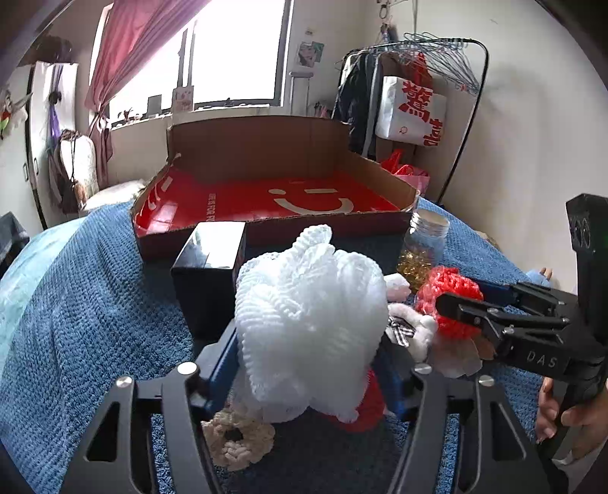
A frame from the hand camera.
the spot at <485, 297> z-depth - 16.1 cm
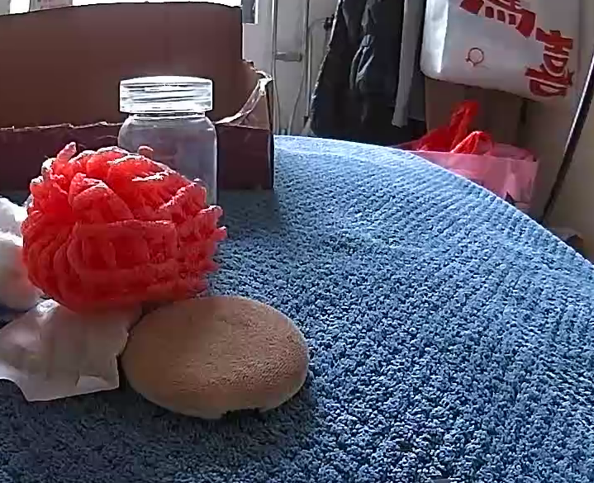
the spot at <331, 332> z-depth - 17.6 cm
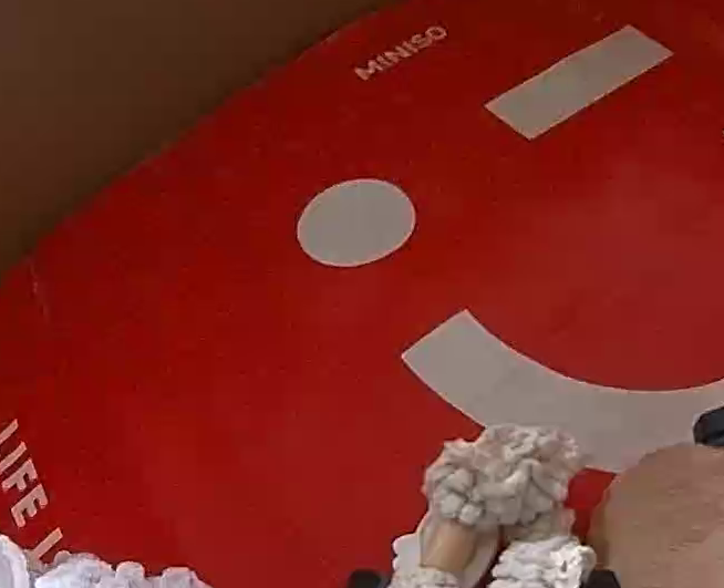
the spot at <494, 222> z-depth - 17.8 cm
